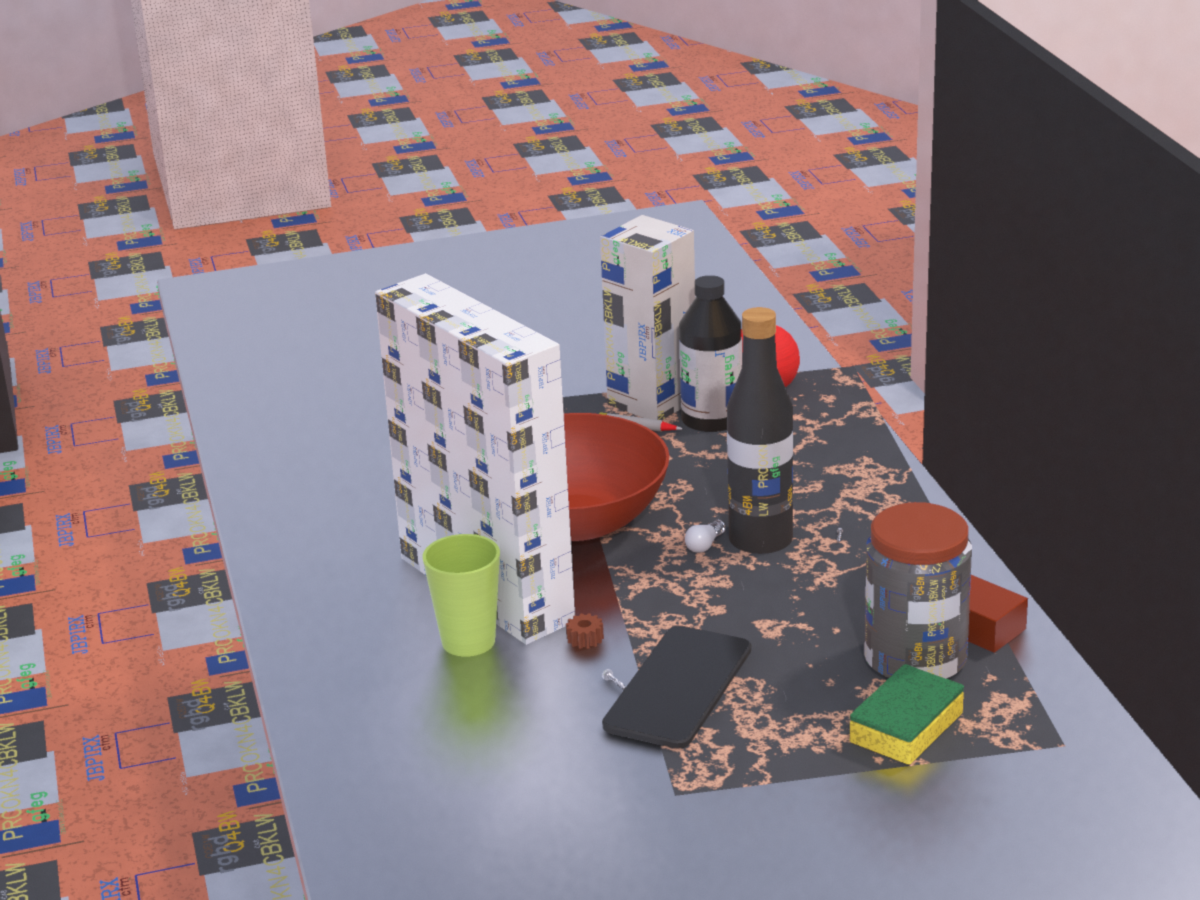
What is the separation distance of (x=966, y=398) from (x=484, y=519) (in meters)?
1.13

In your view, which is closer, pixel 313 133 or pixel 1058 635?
pixel 1058 635

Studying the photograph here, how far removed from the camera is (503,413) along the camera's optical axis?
73.53 inches

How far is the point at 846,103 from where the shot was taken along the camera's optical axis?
17.411 ft

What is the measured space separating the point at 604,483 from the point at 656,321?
0.604 ft

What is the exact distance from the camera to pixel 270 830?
300.8 centimetres

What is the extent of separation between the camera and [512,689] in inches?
75.32

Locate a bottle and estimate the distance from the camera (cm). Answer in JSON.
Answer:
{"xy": [760, 443], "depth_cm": 203.0}

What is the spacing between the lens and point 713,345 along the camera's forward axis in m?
2.25

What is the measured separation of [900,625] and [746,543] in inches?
10.09

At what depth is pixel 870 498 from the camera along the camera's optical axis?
7.108ft

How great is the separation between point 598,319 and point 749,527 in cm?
53.1

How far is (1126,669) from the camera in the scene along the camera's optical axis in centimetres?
258.2

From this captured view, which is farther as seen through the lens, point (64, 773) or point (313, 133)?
point (313, 133)

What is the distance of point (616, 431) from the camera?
219.7 cm

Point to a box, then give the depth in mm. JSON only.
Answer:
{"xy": [479, 443], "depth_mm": 1916}

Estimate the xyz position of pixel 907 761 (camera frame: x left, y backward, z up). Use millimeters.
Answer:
(-245, -1795, -248)

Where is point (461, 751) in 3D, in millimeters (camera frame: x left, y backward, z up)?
(113, -1839, -246)
